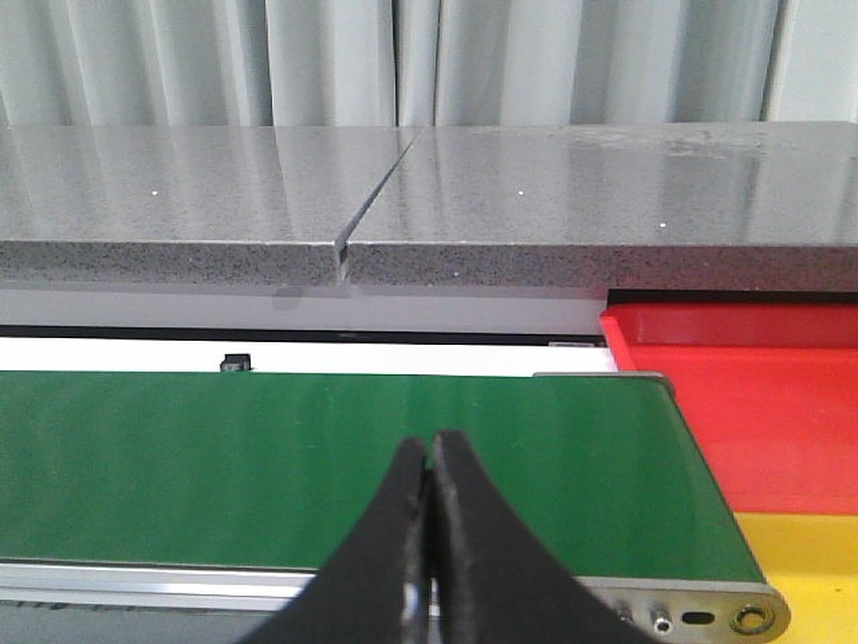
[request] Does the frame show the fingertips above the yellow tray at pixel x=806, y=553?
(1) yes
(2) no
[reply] (1) yes
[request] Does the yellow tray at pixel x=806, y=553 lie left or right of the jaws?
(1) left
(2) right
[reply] (2) right
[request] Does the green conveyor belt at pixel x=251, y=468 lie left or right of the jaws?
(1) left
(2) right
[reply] (1) left
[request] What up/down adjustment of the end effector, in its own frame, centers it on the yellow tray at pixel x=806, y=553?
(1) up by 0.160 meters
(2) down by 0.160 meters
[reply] (2) down by 0.160 meters
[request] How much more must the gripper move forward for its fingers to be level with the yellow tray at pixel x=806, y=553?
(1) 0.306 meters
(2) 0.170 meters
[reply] (2) 0.170 meters
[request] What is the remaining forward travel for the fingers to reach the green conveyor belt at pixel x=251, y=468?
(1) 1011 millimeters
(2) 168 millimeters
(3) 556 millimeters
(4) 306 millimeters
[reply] (2) 168 millimeters
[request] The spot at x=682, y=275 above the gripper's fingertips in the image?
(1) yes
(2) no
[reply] (1) yes
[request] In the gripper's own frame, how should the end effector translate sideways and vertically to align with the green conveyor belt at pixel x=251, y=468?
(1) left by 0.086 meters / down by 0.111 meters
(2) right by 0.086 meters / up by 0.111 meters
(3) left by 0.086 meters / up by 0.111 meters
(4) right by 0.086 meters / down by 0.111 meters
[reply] (1) left by 0.086 meters / down by 0.111 meters
